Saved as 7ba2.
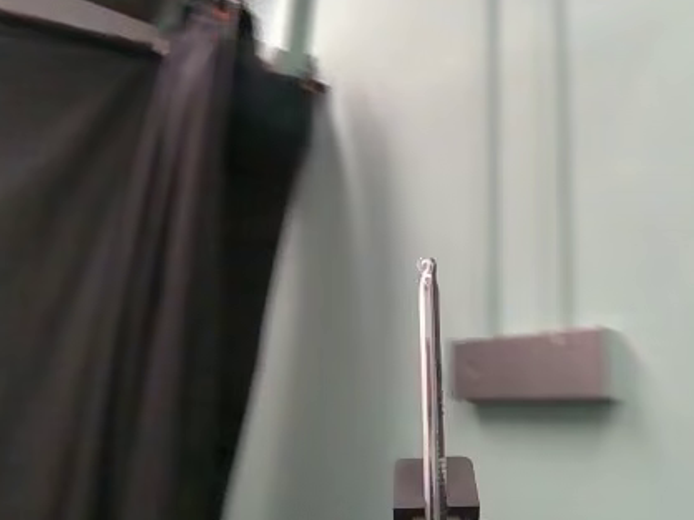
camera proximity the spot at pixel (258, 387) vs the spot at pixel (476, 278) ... the spot at pixel (476, 278)
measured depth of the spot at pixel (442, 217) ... 43.3 inches
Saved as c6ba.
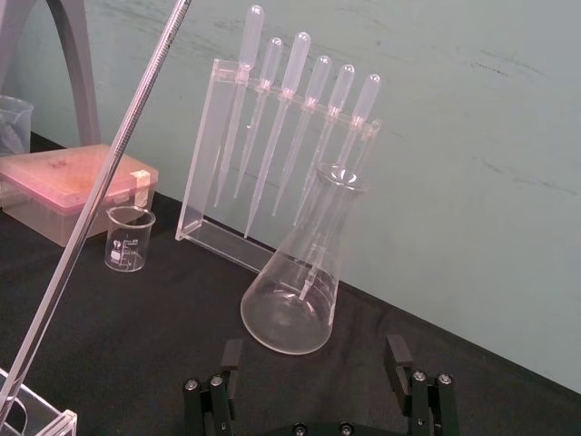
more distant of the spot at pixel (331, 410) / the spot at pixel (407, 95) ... the spot at pixel (407, 95)
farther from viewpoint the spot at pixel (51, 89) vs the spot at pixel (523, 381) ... the spot at pixel (51, 89)
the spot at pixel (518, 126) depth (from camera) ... 21.2 inches
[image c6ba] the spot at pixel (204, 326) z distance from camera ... 11.8 inches
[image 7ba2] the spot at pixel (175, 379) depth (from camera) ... 40.5 inches
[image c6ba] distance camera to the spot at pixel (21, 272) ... 11.3 inches
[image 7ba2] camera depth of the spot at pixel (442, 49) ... 46.4 inches
